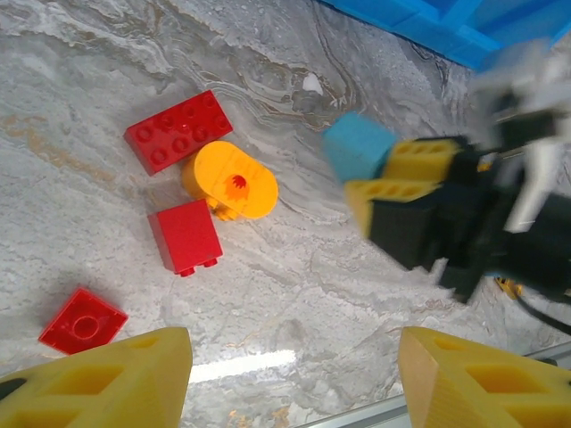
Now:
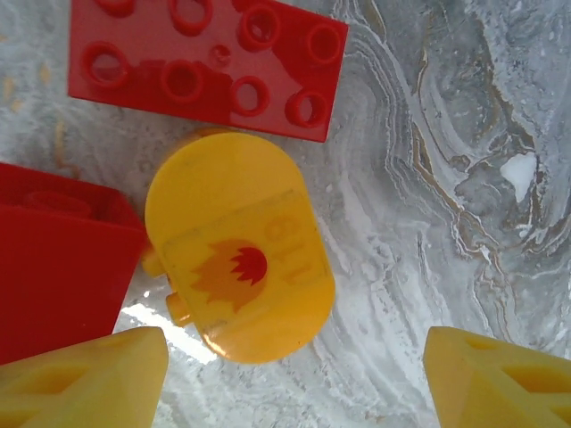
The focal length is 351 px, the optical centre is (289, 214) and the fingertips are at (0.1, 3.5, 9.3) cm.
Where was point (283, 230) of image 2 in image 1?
[240, 163]
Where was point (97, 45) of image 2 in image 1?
[152, 152]
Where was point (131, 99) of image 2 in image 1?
[171, 160]
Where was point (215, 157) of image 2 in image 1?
[209, 155]
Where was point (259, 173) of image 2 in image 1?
[224, 150]
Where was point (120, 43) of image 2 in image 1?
[157, 146]
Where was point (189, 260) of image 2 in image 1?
[221, 192]
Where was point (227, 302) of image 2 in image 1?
[242, 198]
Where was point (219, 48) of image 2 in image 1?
[183, 126]
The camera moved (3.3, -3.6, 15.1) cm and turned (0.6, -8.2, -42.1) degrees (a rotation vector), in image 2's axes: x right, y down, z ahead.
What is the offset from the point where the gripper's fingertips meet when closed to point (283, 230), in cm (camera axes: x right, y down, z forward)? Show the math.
In image 1: (240, 163)
Lens distortion: small
With the camera's turn undone = (240, 163) rotated by (-0.6, 8.2, 42.1) degrees = (331, 165)
Disparity in y = 165 - 230 = -65 px
Pixels from centre = 165 - 214 = -49 px
Depth = (focal length · move down - pixels from centre · move ahead) / disparity = (351 · (-3.6) - (-49) · 15.1) / (-65) = (-1263.6 - (-739.9)) / (-65) = -523.7 / (-65) = 8.1 cm
Right of the camera = (x - centre x) · depth / focal length = (283 - 289) · 8.1 / 351 = -0.1 cm
Down from the camera = (y - centre y) · depth / focal length = (230 - 214) · 8.1 / 351 = 0.4 cm
Offset = (right, down, depth) - fingertips = (-0.1, 0.4, 8.1) - (0.1, 3.5, 9.3) = (-0.2, -3.1, -1.2) cm
Between the fingers? no
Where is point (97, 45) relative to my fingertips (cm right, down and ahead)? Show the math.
In image 1: (152, 152)
Lens distortion: small
With the camera's turn undone = (152, 152) rotated by (-0.6, 8.2, 42.1) degrees = (275, 101)
Disparity in x = 275 - 97 = 178 px
Pixels from centre = 275 - 289 = -14 px
Depth = (focal length · move right - pixels from centre · move ahead) / disparity = (351 · 3.3 - (-14) · 15.1) / 178 = (1158.3 - (-211.4)) / 178 = 1369.7 / 178 = 7.7 cm
Right of the camera = (x - centre x) · depth / focal length = (97 - 289) · 7.7 / 351 = -4.2 cm
Down from the camera = (y - centre y) · depth / focal length = (45 - 214) · 7.7 / 351 = -3.7 cm
Offset = (right, down, depth) - fingertips = (-4.2, -3.7, 7.7) - (0.1, 3.5, 9.3) = (-4.3, -7.2, -1.6) cm
Between the fingers? no
